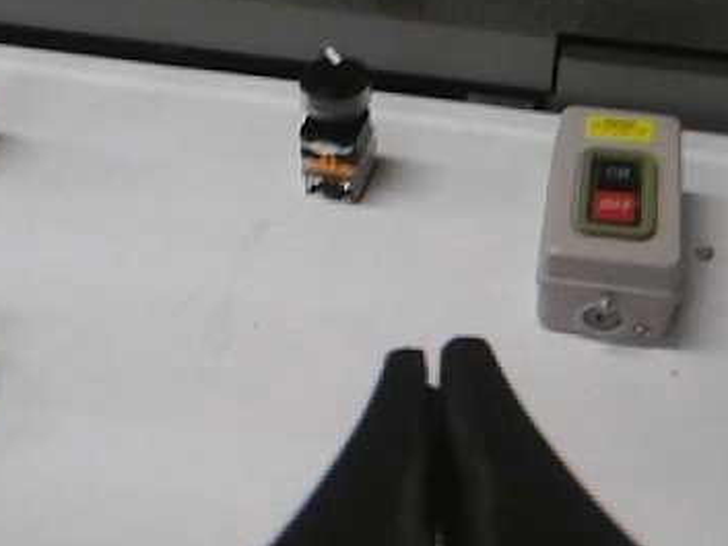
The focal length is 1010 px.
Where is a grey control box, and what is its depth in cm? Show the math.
Location: (611, 231)
Opposite edges: (544, 218), (680, 233)
Size in the image = √((680 - 544)² + (233 - 218)²) = 137 px
Real size ≈ 5.6 cm
Distance from the camera = focal length · real size / size in the image = 1010 · 5.6 / 137 = 41.3 cm
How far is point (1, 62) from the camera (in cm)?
59.8
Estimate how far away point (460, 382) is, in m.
0.10
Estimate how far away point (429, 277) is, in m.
0.47
